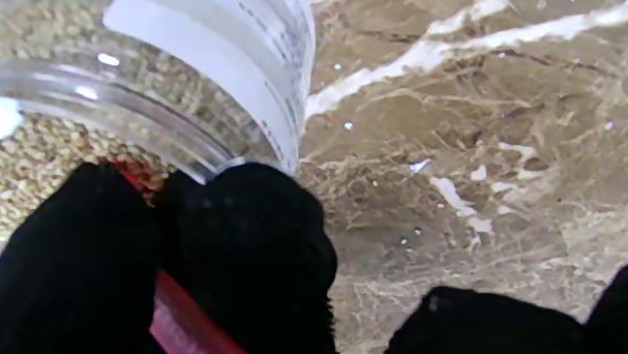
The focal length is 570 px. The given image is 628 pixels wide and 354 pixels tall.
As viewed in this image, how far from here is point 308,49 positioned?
159 mm

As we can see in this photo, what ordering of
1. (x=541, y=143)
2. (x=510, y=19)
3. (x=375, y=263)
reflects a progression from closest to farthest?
(x=510, y=19) < (x=541, y=143) < (x=375, y=263)

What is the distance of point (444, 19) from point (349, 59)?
3.0cm

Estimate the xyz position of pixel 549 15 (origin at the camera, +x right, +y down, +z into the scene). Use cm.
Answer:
(6.5, -4.4, 17.1)

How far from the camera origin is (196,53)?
11.1 centimetres

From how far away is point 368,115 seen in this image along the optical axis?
0.201m

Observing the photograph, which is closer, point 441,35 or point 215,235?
point 215,235

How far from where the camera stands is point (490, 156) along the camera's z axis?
8.34 inches

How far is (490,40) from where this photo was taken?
0.178m

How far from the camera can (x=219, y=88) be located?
110 mm

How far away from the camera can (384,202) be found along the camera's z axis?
0.766 feet

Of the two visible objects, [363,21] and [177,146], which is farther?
[363,21]

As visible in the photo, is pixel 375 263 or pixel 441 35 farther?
pixel 375 263

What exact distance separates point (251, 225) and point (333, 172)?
138mm

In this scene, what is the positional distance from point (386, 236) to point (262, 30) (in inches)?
5.54

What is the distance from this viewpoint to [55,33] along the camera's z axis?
10.3 cm

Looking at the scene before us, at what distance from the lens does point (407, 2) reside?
170 millimetres

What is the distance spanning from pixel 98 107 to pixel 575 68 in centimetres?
14.5

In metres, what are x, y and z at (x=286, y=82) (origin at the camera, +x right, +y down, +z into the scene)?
(-0.007, -0.021, 0.132)

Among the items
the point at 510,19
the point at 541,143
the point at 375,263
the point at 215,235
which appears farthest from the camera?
the point at 375,263

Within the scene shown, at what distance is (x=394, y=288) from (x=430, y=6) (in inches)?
5.90

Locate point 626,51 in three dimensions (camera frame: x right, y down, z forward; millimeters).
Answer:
(89, -35, 178)

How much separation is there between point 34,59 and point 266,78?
46mm
